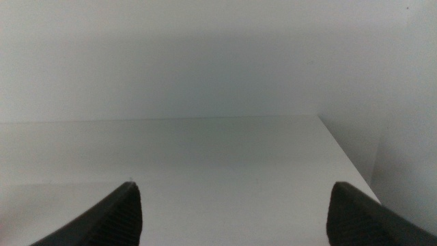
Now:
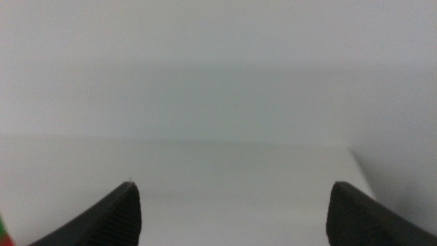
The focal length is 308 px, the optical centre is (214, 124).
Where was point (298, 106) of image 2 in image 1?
[264, 78]
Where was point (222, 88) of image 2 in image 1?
[189, 63]
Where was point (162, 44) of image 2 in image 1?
[125, 20]
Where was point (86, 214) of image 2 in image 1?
on the gripper
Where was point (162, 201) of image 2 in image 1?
[134, 170]
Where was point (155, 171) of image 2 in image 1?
[125, 147]
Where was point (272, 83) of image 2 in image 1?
[237, 55]
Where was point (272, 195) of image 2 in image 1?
[243, 157]
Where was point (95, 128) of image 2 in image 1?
[62, 114]
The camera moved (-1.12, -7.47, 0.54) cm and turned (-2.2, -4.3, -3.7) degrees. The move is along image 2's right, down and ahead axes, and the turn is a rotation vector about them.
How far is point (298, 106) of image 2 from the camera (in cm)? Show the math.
In image 1: (264, 78)
Lens distortion: small
Corrected for the turn = (264, 78) rotated by (2.2, 4.3, 3.7) degrees = (292, 69)
Disparity in y = 69 − 106 = -37 px
Pixels from centre = 69 − 124 = -55 px
Depth = (focal length × move down − pixels from centre × move ahead) / disparity = (308 × (-7.47) − (-55) × 0.54) / (-37) = (-2300.76 − (-29.7)) / (-37) = -2271.06 / (-37) = 61.4 cm
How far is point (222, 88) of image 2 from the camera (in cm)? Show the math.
In image 1: (189, 63)
Lens distortion: small
Corrected for the turn = (189, 63) rotated by (2.2, 4.3, 3.7) degrees = (216, 50)
Disparity in y = 50 − 88 = -38 px
Pixels from centre = 50 − 124 = -74 px
Depth = (focal length × move down − pixels from centre × move ahead) / disparity = (308 × (-7.47) − (-74) × 0.54) / (-38) = (-2300.76 − (-39.96)) / (-38) = -2260.8 / (-38) = 59.5 cm
